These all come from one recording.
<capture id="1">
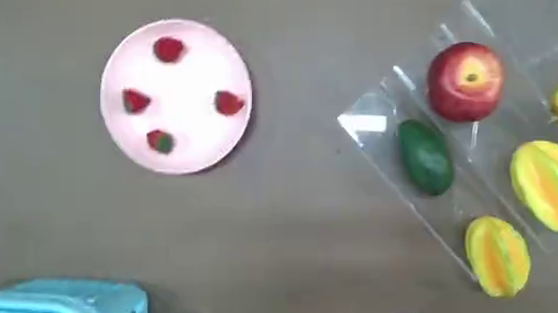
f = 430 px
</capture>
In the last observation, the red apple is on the right.
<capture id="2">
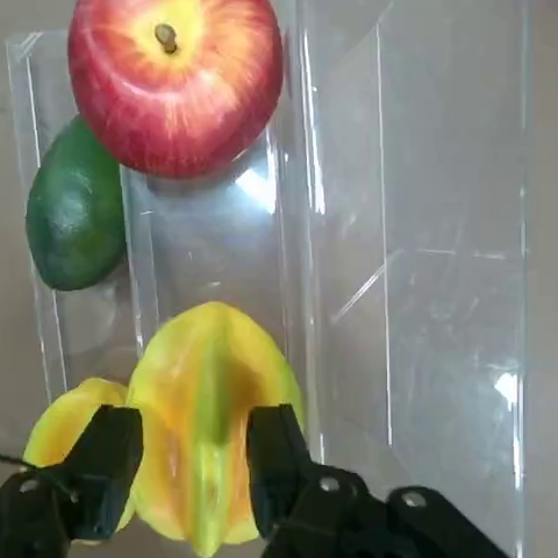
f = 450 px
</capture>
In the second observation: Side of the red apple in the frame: left.
